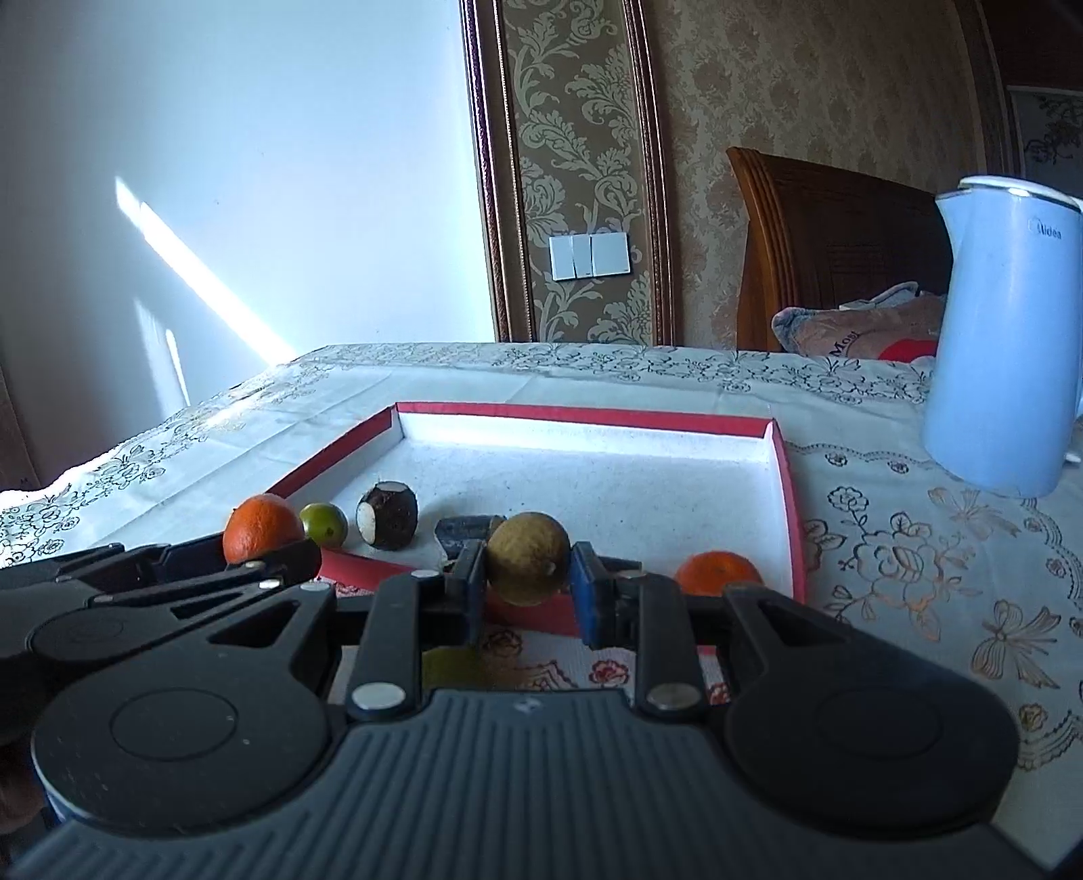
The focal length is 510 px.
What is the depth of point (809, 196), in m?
1.074
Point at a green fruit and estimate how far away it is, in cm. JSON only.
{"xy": [325, 524], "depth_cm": 28.9}
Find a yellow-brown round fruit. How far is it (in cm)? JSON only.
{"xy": [528, 551], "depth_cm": 13.4}
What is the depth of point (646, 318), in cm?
108.9
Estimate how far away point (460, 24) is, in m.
0.747
